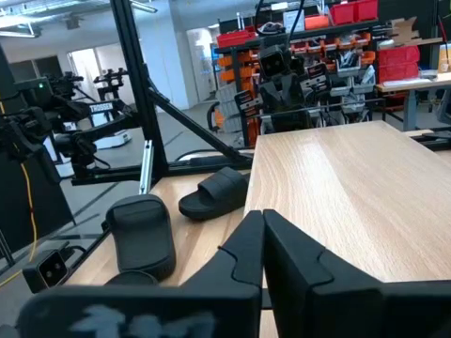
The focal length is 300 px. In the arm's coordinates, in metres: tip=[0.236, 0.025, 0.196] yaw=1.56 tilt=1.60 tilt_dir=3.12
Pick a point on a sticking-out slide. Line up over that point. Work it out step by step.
Sticking-out slide: at (218, 197)
Spot straight below the gripper: below the picture
Gap right in the picture ≈ -0.062 m
Gap up in the picture ≈ 0.411 m
Picture right, in the arm's axes = (cos(yaw), sin(yaw)) = (cos(1.56), sin(1.56)) = (0.011, 1.000)
Picture up, in the arm's axes = (-sin(yaw), cos(yaw)) = (-1.000, 0.011)
Move = gap right * picture right + gap up * picture up = -0.062 * (0.011, 1.000) + 0.411 * (-1.000, 0.011) = (-0.412, -0.057) m
Goal = tip + move = (0.236, 0.025) + (-0.412, -0.057) = (-0.176, -0.032) m
Distance to move = sqrt((-0.412)^2 + (-0.057)^2) = 0.416 m
Lined up before the move (within 0.02 m)? 0.416 >= 0.02, so no
